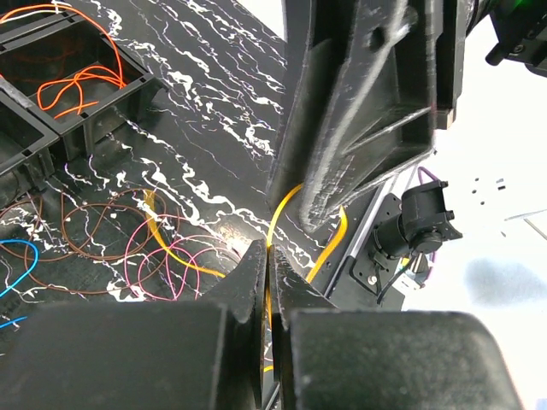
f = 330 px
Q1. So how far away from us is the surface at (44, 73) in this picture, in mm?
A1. 423 mm

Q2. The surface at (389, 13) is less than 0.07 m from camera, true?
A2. Nope

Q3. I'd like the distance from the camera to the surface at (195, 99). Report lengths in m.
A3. 0.535 m

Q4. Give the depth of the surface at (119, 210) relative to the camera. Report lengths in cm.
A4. 41.6 cm

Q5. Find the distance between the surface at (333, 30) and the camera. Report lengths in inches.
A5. 5.5 in

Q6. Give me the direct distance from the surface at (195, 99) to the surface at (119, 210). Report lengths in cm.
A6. 22.4 cm

